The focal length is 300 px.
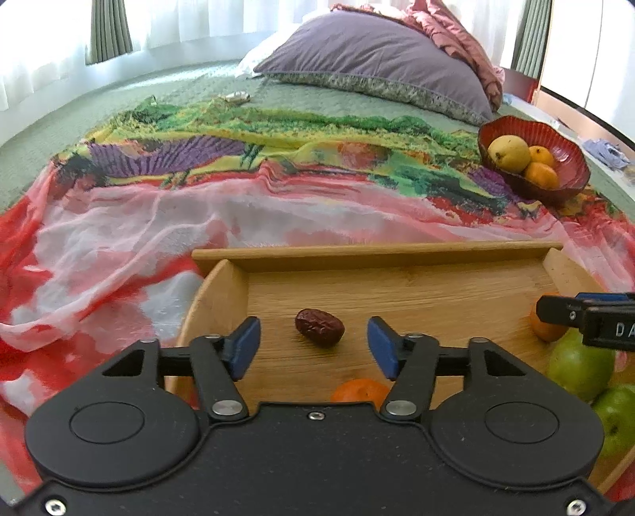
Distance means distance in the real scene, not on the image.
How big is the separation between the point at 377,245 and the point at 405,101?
23.98 inches

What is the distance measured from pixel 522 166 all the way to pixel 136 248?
0.521 metres

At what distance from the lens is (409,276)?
23.1cm

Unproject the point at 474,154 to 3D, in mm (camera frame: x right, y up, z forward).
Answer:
(267, 162, 433)

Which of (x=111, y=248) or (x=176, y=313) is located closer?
(x=176, y=313)

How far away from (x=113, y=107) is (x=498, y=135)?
3.334ft

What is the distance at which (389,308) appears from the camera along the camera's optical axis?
20.8cm

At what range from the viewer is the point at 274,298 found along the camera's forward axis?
0.209 meters

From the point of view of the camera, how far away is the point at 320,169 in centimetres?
35.3

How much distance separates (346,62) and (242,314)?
2.408ft

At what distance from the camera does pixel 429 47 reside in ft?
2.143

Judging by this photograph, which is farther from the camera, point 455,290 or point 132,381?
point 455,290

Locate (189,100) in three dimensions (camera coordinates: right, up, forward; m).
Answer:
(-0.321, 0.381, 0.636)

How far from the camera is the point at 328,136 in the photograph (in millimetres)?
409

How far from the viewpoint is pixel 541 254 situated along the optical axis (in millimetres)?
253

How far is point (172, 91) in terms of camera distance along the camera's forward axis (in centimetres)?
73.6

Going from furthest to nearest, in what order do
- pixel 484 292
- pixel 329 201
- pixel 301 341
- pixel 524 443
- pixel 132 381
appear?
1. pixel 329 201
2. pixel 484 292
3. pixel 301 341
4. pixel 132 381
5. pixel 524 443

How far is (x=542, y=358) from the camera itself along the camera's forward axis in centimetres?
17.3

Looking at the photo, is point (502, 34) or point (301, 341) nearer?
point (301, 341)

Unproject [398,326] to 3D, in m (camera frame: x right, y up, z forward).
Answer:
(0.058, -0.053, 0.198)

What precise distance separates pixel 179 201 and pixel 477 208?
13.19 inches

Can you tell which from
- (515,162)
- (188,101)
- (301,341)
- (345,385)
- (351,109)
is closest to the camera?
(345,385)

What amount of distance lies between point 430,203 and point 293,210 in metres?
0.161
